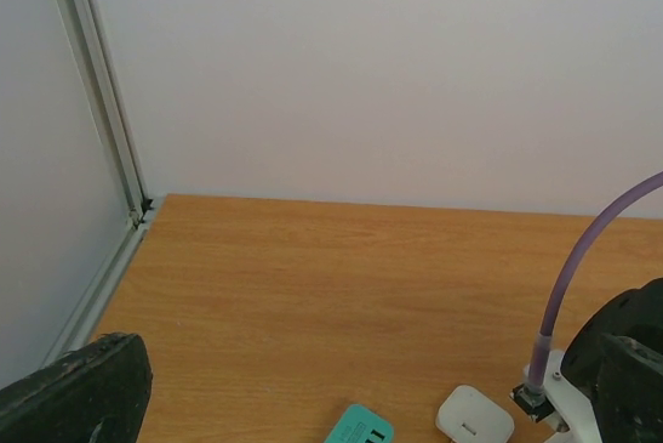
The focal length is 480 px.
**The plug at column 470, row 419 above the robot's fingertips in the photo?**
No.

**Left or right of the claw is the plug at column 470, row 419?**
Right.

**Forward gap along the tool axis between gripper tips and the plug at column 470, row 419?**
24 centimeters.

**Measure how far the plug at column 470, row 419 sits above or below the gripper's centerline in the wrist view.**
Down: 32 centimeters.

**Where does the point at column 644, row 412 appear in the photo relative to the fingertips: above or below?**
Below.

